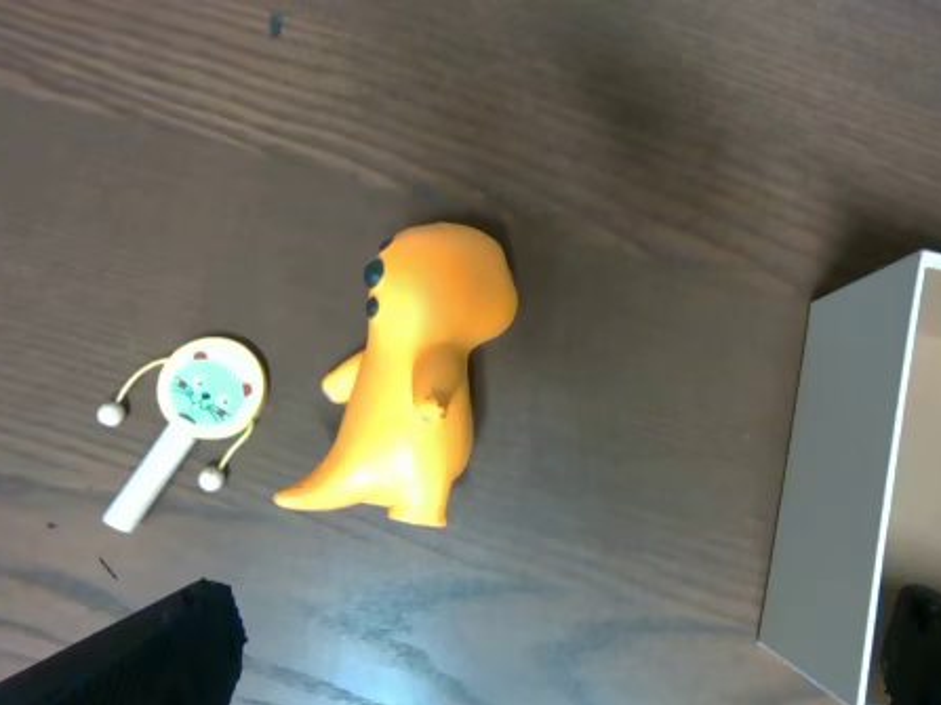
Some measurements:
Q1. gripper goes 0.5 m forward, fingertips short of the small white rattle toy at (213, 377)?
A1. no

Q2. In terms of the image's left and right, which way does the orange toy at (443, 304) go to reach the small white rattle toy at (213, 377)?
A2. left

